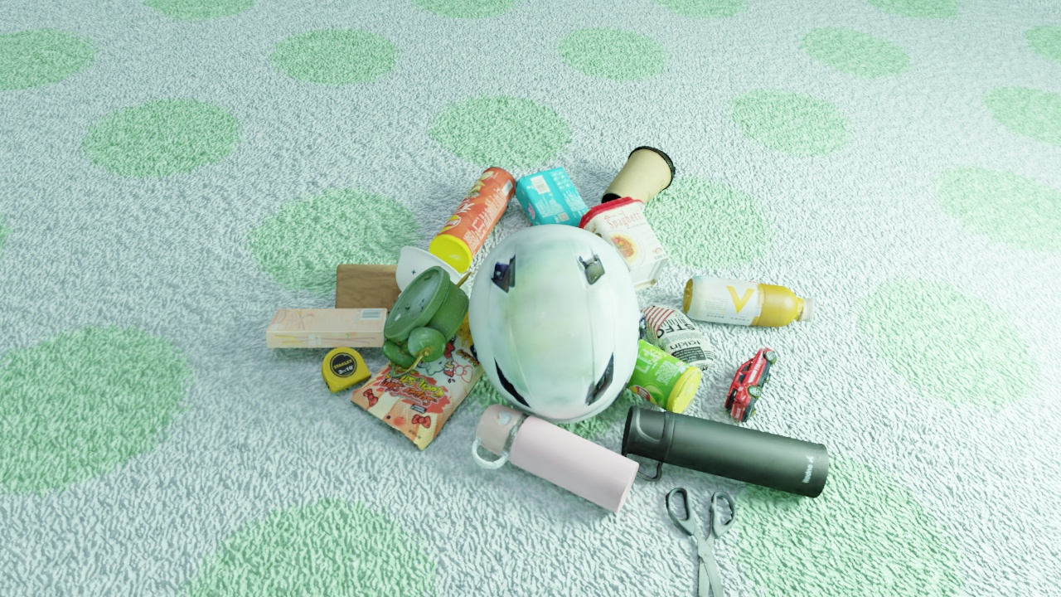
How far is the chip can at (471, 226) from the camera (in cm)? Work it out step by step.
Edges: (506, 171), (445, 262)
True span across the line of sight ~ 18.1 cm
Span in pixels = sqrt((506 - 445)**2 + (262 - 171)**2) = 110 px
Focal length ~ 760 px
Distance = focal length * true span / span in pixels = 760 * 18.1 / 110 = 125.1 cm
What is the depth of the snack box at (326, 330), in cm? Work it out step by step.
Edges: (267, 328), (383, 328)
True span across the line of sight ~ 16.3 cm
Span in pixels = 383 - 267 = 116 px
Distance = focal length * true span / span in pixels = 760 * 16.3 / 116 = 106.8 cm
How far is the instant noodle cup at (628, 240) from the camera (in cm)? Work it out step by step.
Edges: (592, 207), (657, 280)
True span across the line of sight ~ 15.3 cm
Span in pixels = sqrt((657 - 592)**2 + (280 - 207)**2) = 98 px
Distance = focal length * true span / span in pixels = 760 * 15.3 / 98 = 118.7 cm
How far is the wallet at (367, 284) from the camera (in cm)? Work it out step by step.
Edges: (336, 290), (400, 290)
True span across the line of sight ~ 9.7 cm
Span in pixels = 400 - 336 = 64 px
Distance = focal length * true span / span in pixels = 760 * 9.7 / 64 = 115.2 cm
